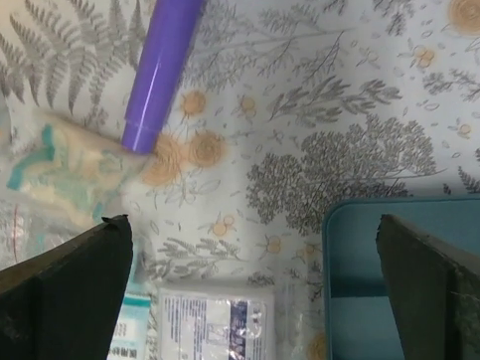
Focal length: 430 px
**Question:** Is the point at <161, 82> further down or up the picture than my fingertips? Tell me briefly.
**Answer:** In the picture, the point at <161, 82> appears further up.

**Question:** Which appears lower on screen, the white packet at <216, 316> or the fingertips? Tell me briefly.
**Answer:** In the frame, the white packet at <216, 316> appears lower than the fingertips.

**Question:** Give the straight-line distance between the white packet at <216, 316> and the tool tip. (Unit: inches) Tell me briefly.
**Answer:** 9 inches, roughly.

